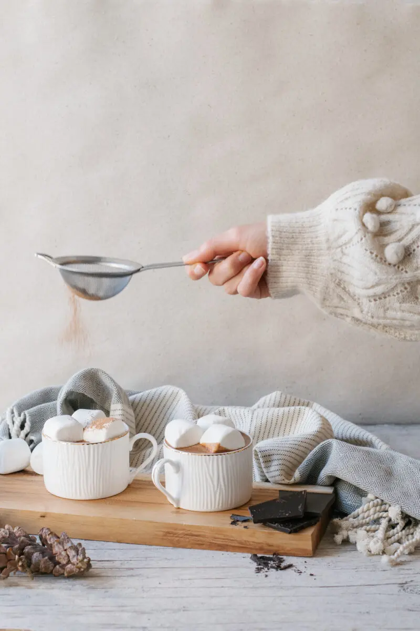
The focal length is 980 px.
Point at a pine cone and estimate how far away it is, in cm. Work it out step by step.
Pixel: (65, 553)
Edge pixels: (41, 528), (84, 572)
Apparent size = √((84 - 41)² + (572 - 528)²) = 62 px
True size ≈ 5.6 cm
Distance = focal length × true size / apparent size = 980 × 5.6 / 62 = 88.5 cm
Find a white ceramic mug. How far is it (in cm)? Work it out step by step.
Pixel: (91, 467)
Edge pixels: (43, 473), (155, 454)
Apparent size = √((155 - 43)² + (473 - 454)²) = 114 px
True size ≈ 11.5 cm
Distance = focal length × true size / apparent size = 980 × 11.5 / 114 = 98.9 cm
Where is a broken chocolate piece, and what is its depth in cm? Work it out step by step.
Pixel: (280, 507)
Edge pixels: (251, 516), (305, 498)
Apparent size = √((305 - 251)² + (516 - 498)²) = 57 px
True size ≈ 5.4 cm
Distance = focal length × true size / apparent size = 980 × 5.4 / 57 = 92.8 cm
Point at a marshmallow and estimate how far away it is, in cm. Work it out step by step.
Pixel: (221, 438)
Edge pixels: (201, 437), (244, 439)
Apparent size = √((244 - 201)² + (439 - 437)²) = 43 px
True size ≈ 4.3 cm
Distance = focal length × true size / apparent size = 980 × 4.3 / 43 = 98.0 cm
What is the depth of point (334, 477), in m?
1.020
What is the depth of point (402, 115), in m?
1.342
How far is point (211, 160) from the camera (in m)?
1.359
